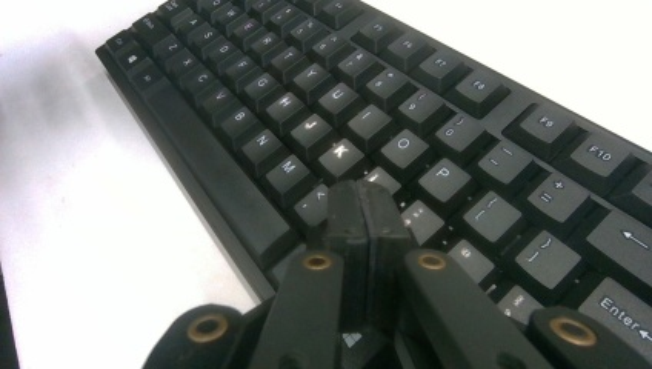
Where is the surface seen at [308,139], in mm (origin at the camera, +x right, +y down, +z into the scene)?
(-7, -18, 134)

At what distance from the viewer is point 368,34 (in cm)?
15.7

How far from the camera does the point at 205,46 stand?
7.06 inches

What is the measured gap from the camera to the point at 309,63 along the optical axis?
0.522 feet

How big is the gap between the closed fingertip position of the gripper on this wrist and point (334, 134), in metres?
0.04

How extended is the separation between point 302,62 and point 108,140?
0.12 m

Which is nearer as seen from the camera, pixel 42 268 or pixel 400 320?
pixel 400 320

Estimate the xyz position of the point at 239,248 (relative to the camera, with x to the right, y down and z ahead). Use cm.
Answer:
(-3.2, 2.4, 12.3)

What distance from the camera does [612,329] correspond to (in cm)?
8.6

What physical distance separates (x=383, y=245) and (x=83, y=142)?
193mm

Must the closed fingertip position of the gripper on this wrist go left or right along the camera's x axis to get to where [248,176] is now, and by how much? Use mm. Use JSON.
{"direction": "left", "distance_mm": 41}

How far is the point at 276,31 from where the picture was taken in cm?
17.7

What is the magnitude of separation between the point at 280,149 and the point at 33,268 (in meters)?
0.13

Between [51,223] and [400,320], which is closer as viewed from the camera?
[400,320]

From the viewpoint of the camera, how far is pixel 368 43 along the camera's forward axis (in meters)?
0.16

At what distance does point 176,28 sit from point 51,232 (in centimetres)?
12.8

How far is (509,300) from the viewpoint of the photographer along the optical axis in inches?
3.68

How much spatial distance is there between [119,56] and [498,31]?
213mm

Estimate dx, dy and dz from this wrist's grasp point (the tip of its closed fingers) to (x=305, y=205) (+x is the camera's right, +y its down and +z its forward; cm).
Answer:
(-1.6, 0.1, 0.8)

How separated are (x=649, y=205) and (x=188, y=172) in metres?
0.16

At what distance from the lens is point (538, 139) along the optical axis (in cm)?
11.5

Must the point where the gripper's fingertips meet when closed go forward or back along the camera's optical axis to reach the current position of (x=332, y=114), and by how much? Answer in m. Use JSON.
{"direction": "forward", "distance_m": 0.026}

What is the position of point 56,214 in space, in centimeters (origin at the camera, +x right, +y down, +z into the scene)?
(-13.5, 1.5, 16.6)

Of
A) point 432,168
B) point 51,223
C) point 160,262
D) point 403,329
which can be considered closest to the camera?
point 403,329

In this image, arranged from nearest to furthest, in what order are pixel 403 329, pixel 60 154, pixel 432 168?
pixel 403 329, pixel 432 168, pixel 60 154

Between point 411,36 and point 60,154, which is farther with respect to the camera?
point 60,154

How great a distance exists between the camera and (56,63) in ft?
0.77
